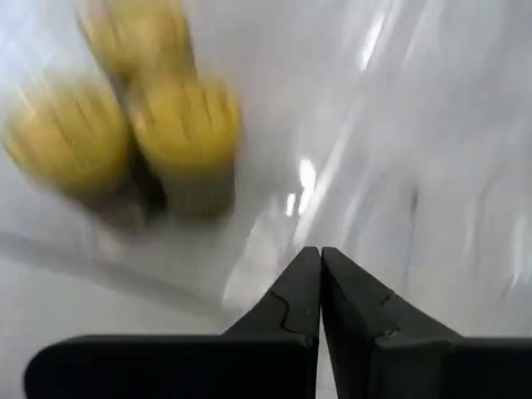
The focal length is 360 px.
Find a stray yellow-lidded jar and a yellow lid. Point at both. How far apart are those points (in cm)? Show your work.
Stray yellow-lidded jar: pixel (137, 34), depth ~ 16.8 cm
Yellow lid: pixel (67, 137), depth ~ 15.5 cm
Gap in the image plane ~ 5.7 cm
Depth gap = 16.8 - 15.5 = 1.3 cm
Total distance = sqrt(gap in the image plane**2 + depth gap**2) = sqrt(5.7**2 + 1.3**2) = 5.8 cm
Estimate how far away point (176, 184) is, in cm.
18.5
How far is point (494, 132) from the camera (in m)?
0.33
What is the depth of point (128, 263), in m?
0.24
